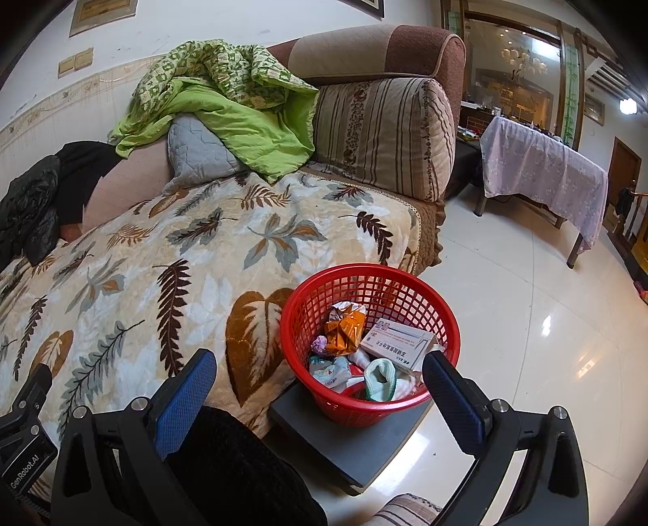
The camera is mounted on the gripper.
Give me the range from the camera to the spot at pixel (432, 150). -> ~47.8 centimeters.
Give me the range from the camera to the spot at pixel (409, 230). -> ~51.3 centimeters.
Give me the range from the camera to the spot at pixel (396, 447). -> ~31.0 centimeters.
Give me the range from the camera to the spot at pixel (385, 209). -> ~51.1 centimeters.
